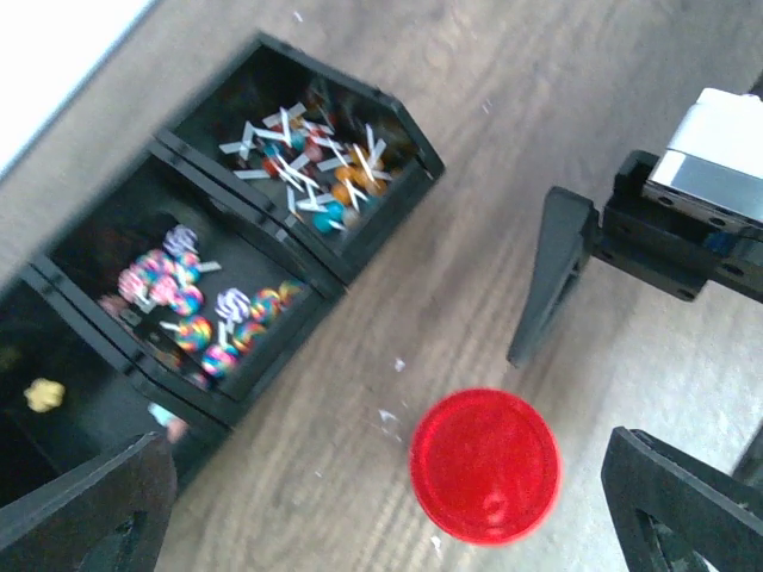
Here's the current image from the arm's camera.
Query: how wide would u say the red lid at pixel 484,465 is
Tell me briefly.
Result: Approximately 6.2 centimetres.
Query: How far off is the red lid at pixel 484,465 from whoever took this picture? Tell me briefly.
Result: 19.3 centimetres, roughly.
